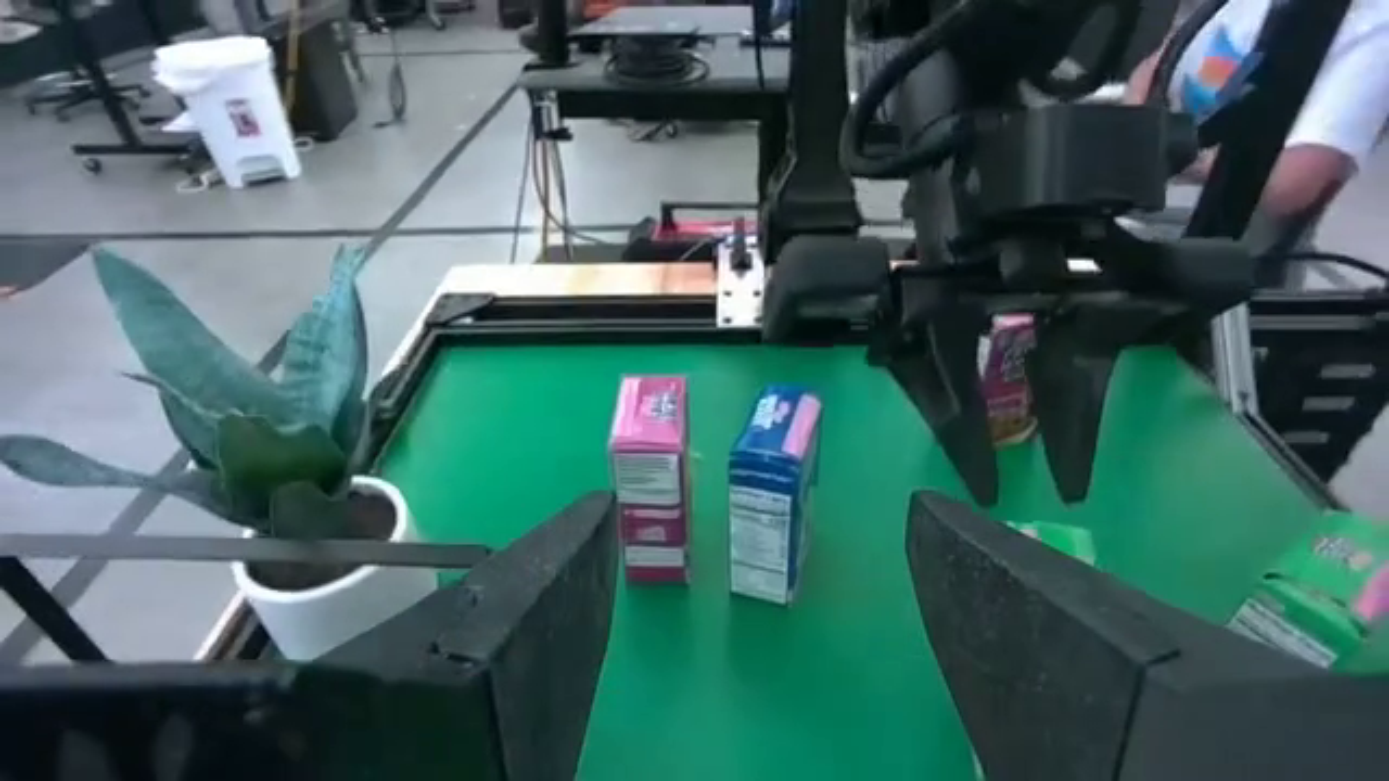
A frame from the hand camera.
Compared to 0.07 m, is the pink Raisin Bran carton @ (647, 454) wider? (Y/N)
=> N.
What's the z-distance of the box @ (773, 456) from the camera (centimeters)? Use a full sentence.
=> In camera coordinates, the box @ (773, 456) has a depth of 38.3 cm.
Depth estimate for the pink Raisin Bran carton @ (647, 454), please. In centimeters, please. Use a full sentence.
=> In camera coordinates, the pink Raisin Bran carton @ (647, 454) has a depth of 39.5 cm.
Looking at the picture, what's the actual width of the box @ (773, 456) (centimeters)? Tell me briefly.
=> Measured across, the box @ (773, 456) comes to 4.4 cm.
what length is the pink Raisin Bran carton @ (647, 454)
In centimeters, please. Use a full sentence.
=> Measured end to end, the pink Raisin Bran carton @ (647, 454) is approximately 13.3 cm.
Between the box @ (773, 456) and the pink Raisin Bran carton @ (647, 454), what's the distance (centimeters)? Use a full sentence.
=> Taking depth into account, the box @ (773, 456) and the pink Raisin Bran carton @ (647, 454) are 7.0 cm apart.
